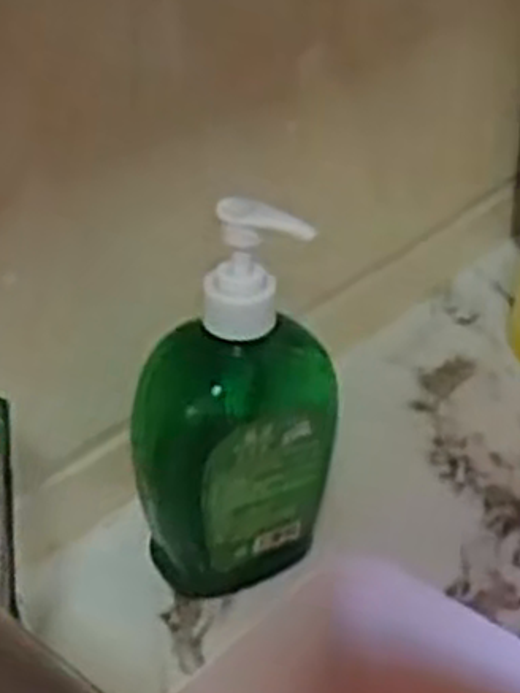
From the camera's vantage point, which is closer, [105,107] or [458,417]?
[105,107]

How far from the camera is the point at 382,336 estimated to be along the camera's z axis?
0.71 metres

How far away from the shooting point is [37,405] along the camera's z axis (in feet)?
1.69

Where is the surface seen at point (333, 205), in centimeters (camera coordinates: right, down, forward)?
(3.9, -7.5, 61.9)

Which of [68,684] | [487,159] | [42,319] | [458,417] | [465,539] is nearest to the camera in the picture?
[68,684]

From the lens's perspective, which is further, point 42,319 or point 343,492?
point 343,492

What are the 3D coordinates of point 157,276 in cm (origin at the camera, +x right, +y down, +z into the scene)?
(-4.6, -3.1, 52.6)

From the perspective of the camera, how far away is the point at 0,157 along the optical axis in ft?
1.42

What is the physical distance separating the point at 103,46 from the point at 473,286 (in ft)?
1.33

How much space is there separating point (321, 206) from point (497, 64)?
0.21 m

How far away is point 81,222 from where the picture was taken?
0.48 meters

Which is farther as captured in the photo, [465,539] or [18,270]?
[465,539]

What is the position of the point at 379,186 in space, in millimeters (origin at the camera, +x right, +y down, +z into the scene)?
(69, -92, 667)

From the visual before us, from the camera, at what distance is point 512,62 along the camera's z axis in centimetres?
75.9

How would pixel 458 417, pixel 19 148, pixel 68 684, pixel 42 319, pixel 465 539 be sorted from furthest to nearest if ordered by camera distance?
1. pixel 458 417
2. pixel 465 539
3. pixel 42 319
4. pixel 19 148
5. pixel 68 684

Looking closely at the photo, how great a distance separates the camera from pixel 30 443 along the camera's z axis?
520 millimetres

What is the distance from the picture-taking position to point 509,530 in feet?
1.93

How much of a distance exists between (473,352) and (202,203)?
0.24 m

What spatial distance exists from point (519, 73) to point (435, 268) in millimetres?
140

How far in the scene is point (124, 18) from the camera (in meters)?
0.42

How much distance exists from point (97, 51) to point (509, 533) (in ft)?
1.03

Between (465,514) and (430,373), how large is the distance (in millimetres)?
117

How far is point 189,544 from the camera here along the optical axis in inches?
20.66
